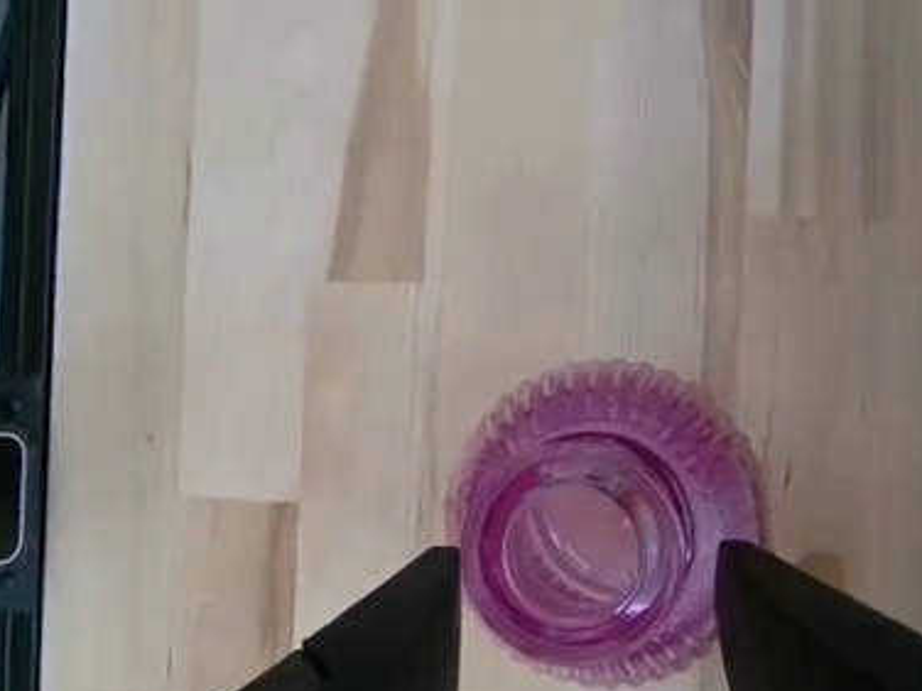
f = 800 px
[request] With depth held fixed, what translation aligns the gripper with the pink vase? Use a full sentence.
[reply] The planar move that aligns the end effector with the pink vase is 5 mm to the right and 4 mm up.
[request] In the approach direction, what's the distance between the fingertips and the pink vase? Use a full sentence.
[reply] For the fingertips to be even with the pink vase, the arm must advance 25 mm.
